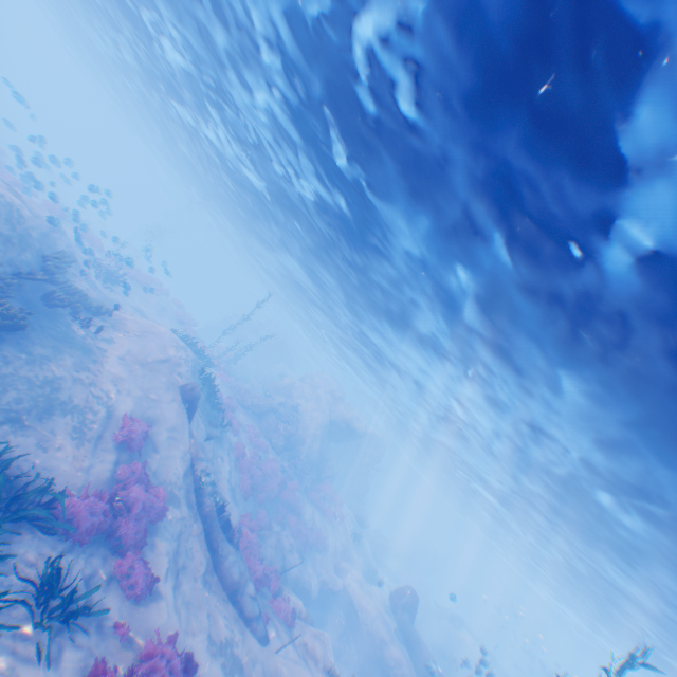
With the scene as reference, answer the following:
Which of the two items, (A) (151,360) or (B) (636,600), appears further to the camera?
(B) (636,600)

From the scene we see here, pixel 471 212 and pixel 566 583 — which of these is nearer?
pixel 471 212

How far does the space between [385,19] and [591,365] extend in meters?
9.79

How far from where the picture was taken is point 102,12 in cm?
2323

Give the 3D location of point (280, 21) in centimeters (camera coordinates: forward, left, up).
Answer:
(976, 166, 913)

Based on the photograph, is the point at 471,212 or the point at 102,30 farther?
the point at 102,30

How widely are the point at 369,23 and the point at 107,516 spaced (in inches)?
539

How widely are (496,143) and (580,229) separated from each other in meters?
2.47

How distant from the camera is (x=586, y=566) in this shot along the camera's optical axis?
21797mm

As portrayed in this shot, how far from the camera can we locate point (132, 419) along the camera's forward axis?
12.1 meters

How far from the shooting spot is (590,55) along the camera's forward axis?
16.4ft

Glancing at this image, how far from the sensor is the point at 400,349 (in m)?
21.8

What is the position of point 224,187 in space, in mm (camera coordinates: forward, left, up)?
(30094, 10110, 13401)

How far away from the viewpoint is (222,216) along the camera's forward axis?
41.8 meters

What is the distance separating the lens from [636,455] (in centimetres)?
1037

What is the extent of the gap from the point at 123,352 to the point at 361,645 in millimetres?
22594

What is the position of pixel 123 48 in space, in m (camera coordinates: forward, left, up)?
(25.22, 16.04, 21.63)

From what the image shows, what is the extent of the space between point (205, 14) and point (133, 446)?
16.0 meters

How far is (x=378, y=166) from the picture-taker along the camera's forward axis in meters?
10.8

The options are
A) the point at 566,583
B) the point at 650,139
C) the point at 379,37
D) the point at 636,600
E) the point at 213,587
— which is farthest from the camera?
the point at 566,583

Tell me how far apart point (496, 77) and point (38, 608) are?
43.2ft

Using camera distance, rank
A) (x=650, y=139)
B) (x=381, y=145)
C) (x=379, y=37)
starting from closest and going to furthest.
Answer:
(x=650, y=139) < (x=379, y=37) < (x=381, y=145)

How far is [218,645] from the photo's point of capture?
31.5 ft
